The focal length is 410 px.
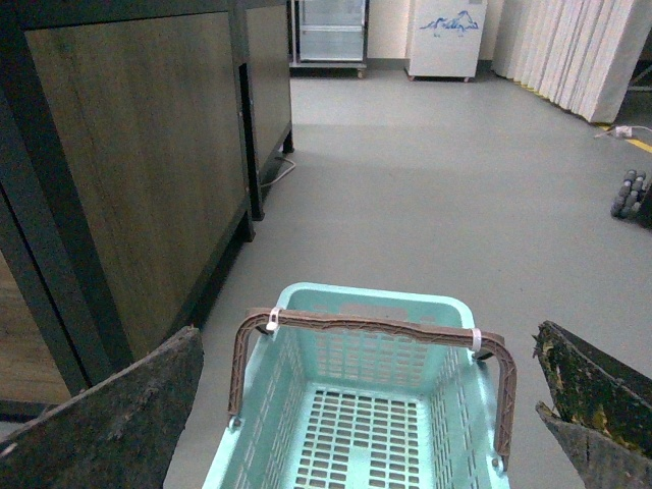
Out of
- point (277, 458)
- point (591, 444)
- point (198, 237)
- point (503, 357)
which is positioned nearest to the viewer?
point (591, 444)

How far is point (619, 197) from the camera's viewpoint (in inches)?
47.88

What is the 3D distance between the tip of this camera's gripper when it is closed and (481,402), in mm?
403

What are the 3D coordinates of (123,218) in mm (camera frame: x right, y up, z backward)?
(-253, 39, -507)

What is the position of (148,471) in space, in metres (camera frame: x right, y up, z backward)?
(-0.033, -0.041, -0.075)

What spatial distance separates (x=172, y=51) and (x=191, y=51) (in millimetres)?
80

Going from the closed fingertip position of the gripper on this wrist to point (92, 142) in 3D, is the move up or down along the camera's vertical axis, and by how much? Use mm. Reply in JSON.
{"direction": "up", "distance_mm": 138}

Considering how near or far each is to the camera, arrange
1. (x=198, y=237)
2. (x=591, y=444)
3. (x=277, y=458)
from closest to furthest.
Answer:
(x=591, y=444), (x=277, y=458), (x=198, y=237)

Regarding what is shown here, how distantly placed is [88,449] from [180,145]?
67.6 cm

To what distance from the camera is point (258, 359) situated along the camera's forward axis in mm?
490

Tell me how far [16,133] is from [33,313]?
0.218 m

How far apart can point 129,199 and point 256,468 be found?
0.364 meters

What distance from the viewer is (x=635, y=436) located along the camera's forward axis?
70mm

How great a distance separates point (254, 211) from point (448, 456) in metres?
0.871

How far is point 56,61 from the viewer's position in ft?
1.247

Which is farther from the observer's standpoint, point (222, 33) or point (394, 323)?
point (222, 33)

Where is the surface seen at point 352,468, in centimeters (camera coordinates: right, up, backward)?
(3.9, -31.5, -58.3)

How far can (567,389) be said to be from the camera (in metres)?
0.088

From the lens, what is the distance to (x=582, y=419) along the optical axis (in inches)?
3.27

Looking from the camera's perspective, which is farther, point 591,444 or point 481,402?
point 481,402

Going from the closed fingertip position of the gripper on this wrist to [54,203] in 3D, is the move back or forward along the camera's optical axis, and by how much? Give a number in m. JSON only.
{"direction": "forward", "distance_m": 0.285}

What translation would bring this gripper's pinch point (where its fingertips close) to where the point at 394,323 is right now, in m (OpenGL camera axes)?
(0.057, -0.049, -0.288)

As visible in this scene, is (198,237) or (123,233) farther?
(198,237)

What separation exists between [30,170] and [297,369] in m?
0.445

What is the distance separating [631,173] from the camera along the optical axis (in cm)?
117.6

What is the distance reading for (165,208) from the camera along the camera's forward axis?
2.042 ft

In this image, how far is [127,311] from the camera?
1.713 ft
